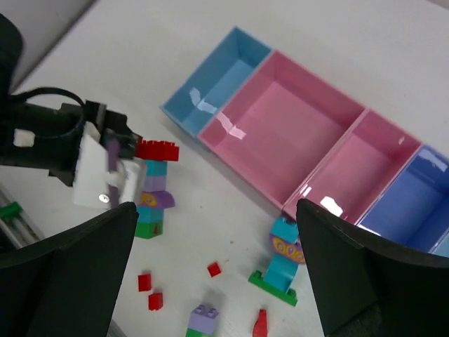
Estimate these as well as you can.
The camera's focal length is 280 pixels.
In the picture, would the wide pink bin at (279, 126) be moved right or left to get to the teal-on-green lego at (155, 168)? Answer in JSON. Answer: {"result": "left"}
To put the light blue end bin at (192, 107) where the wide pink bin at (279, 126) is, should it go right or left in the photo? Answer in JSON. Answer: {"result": "right"}
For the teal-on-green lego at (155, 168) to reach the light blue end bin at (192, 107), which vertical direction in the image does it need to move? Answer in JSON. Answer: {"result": "up"}
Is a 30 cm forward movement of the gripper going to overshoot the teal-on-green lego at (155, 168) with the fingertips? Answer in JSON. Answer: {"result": true}
